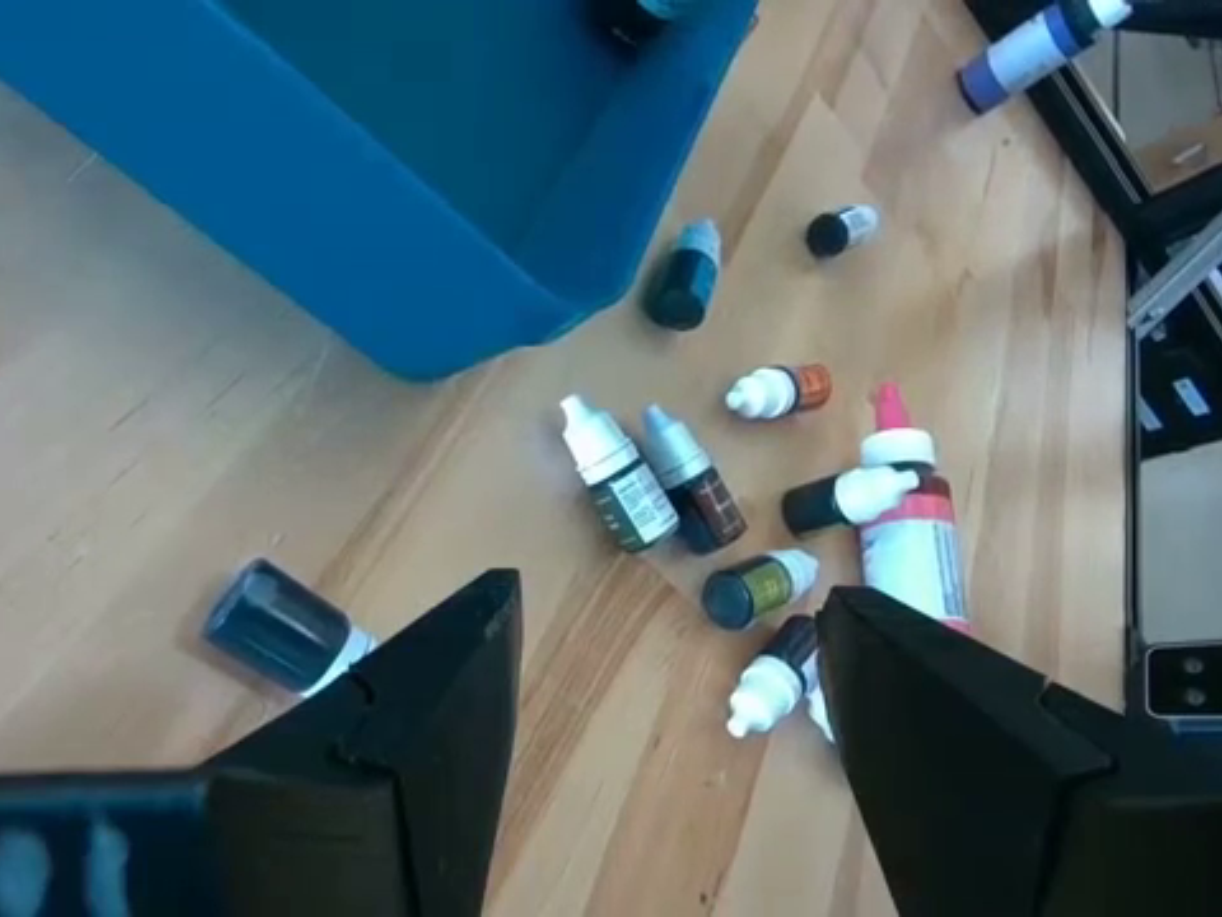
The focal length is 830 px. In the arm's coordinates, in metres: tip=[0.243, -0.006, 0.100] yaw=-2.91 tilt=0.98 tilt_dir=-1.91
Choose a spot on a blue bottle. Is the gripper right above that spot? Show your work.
Blue bottle: at (278, 625)
Going straight down, the gripper lands at: (344, 709)
Error right in the image ≈ -0.023 m
Error up in the image ≈ 0.013 m
Image right, in the arm's axes = (cos(yaw), sin(yaw)) = (cos(-2.91), sin(-2.91)) = (-0.973, -0.230)
Image up, in the arm's axes = (-sin(yaw), cos(yaw)) = (0.230, -0.973)
Move = error right * image right + error up * image up = -0.023 * (-0.973, -0.230) + 0.013 * (0.230, -0.973) = (0.025, -0.007) m
Goal = tip + move = (0.243, -0.006) + (0.025, -0.007) = (0.268, -0.013) m
Length of the move = sqrt(0.025^2 + (-0.007)^2) = 0.026 m
Lined up (within 0.02 m)? 0.026 >= 0.02, so no
